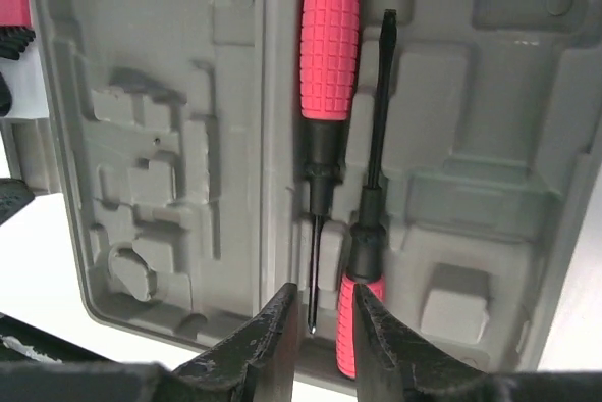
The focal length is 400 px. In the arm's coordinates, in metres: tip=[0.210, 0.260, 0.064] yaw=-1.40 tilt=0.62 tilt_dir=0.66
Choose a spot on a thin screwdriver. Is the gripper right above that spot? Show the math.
Thin screwdriver: at (368, 232)
Where the gripper would land: (349, 256)
Offset right in the picture ≈ 0.008 m
Offset up in the picture ≈ 0.013 m
Picture right, in the arm's axes = (cos(yaw), sin(yaw)) = (cos(-1.40), sin(-1.40)) = (0.170, -0.985)
Picture up, in the arm's axes = (-sin(yaw), cos(yaw)) = (0.985, 0.170)
Move = offset right · picture right + offset up · picture up = 0.008 · (0.170, -0.985) + 0.013 · (0.985, 0.170) = (0.014, -0.006) m
New position = tip + move = (0.210, 0.260) + (0.014, -0.006) = (0.224, 0.254) m
Length of the move = √(0.014² + (-0.006)²) = 0.015 m
Lined up (within 0.02 m)? 0.015 < 0.02, so yes
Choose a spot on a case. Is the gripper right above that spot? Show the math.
Case: at (168, 142)
Where the gripper would land: (349, 256)
Offset right in the picture ≈ -0.101 m
Offset up in the picture ≈ 0.046 m
Picture right, in the arm's axes = (cos(yaw), sin(yaw)) = (cos(-1.40), sin(-1.40)) = (0.170, -0.985)
Picture up, in the arm's axes = (-sin(yaw), cos(yaw)) = (0.985, 0.170)
Move = offset right · picture right + offset up · picture up = -0.101 · (0.170, -0.985) + 0.046 · (0.985, 0.170) = (0.028, 0.107) m
New position = tip + move = (0.210, 0.260) + (0.028, 0.107) = (0.238, 0.367) m
Length of the move = √(0.028² + 0.107²) = 0.111 m
Lined up (within 0.02 m)? 0.111 ≥ 0.02, so no
